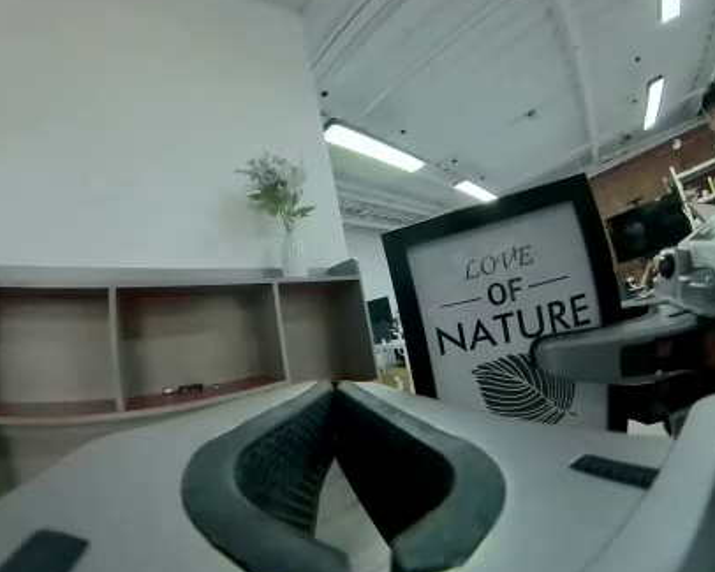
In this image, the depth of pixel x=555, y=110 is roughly 2.52 metres.
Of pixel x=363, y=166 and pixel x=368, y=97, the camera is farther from pixel x=363, y=166.
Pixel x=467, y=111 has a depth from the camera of 2.49 metres.
